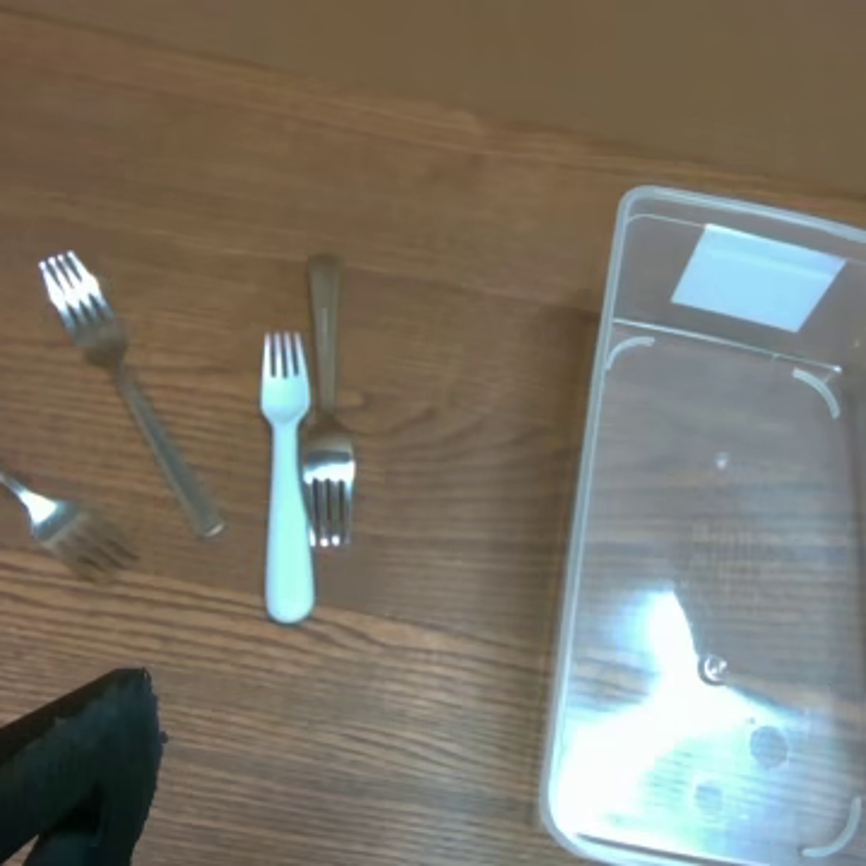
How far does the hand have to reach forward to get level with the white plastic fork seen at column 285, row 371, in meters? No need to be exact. roughly 0.33 m
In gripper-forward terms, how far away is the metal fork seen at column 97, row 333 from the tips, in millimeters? roughly 332 mm
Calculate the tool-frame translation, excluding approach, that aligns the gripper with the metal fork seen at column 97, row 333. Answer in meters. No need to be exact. left by 0.24 m / down by 0.06 m
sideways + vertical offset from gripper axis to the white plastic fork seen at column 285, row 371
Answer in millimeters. left by 140 mm / down by 84 mm
